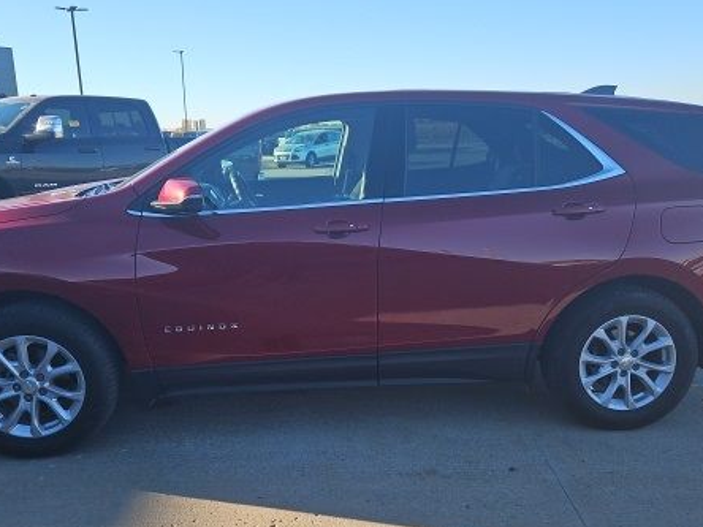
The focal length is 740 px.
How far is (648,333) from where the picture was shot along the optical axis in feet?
12.7

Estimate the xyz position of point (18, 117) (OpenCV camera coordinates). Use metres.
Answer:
(-4.06, -1.77, 9.00)

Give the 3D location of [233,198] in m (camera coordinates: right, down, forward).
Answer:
(-0.60, -0.33, 3.74)

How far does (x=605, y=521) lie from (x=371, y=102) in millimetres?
2297

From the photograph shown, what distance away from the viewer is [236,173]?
3797 millimetres

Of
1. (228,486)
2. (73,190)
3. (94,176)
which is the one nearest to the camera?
(228,486)

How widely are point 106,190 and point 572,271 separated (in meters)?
2.46

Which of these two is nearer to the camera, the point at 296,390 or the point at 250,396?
the point at 296,390

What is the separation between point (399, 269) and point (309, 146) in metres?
0.85

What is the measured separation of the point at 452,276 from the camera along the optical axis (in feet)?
12.2

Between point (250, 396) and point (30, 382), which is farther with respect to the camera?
point (250, 396)

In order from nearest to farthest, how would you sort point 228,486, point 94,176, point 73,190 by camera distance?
point 228,486
point 73,190
point 94,176

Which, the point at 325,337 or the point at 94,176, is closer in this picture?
the point at 325,337

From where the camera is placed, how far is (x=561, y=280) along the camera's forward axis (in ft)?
12.4

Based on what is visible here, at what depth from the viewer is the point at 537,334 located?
152 inches

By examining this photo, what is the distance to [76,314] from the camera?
3.64 m

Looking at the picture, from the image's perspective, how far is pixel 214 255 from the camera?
3591mm

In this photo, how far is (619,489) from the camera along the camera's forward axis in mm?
3315

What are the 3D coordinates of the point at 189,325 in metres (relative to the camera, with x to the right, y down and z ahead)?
(-0.80, 0.30, 3.64)

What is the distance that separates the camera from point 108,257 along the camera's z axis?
356 cm

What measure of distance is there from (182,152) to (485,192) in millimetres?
1565

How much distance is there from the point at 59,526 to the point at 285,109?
2221 mm

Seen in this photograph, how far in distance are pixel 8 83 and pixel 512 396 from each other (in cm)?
5490
